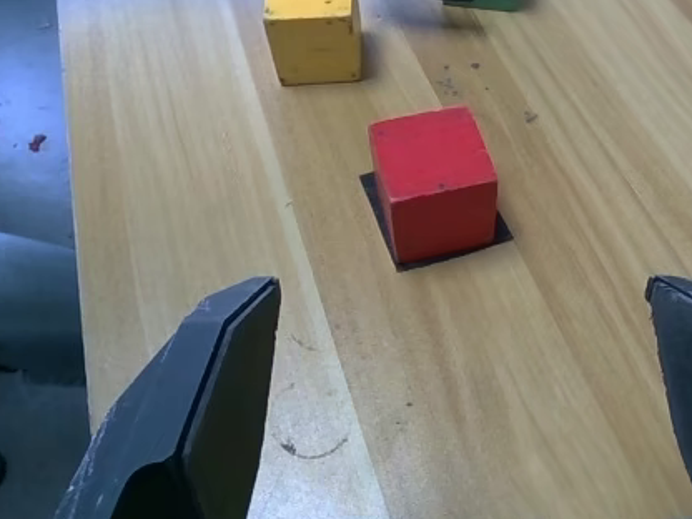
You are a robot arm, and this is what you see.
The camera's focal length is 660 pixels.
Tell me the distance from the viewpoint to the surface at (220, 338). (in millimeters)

Roughly 97 mm.

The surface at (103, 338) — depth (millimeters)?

Depth: 253 mm.

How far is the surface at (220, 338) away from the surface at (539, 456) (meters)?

Around 0.148 m.

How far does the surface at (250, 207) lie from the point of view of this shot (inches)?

The depth is 11.1 in.

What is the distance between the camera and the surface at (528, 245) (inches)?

It's roughly 10.2 in from the lens.

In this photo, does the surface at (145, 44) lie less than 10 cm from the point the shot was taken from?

No.

